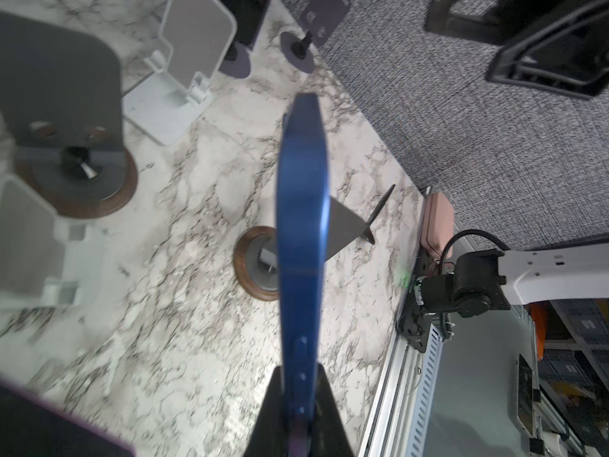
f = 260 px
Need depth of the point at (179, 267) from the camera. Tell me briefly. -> The depth at the point at (179, 267) is 273 millimeters.
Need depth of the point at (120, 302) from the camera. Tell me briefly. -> The depth at the point at (120, 302) is 233 millimeters.
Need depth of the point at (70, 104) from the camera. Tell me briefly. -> The depth at the point at (70, 104) is 170 millimeters.
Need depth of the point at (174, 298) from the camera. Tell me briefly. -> The depth at the point at (174, 298) is 261 millimeters.
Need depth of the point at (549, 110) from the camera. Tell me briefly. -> The depth at the point at (549, 110) is 520 millimeters.
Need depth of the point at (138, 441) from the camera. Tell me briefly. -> The depth at the point at (138, 441) is 212 millimeters.
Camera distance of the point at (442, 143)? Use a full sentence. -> The z-distance from the camera to the point at (442, 143) is 636 millimeters.
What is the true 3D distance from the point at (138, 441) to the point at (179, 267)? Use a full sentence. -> The real-world distance between the point at (138, 441) and the point at (179, 267) is approximately 147 millimeters.
